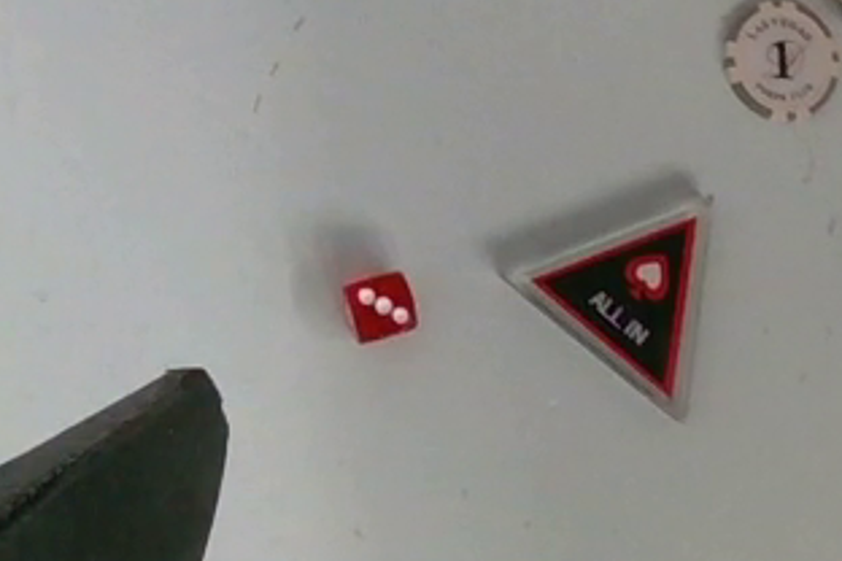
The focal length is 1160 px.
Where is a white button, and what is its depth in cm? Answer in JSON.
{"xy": [783, 57], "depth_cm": 37.9}
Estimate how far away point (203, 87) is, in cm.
33.1
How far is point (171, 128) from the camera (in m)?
0.328
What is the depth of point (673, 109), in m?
0.370
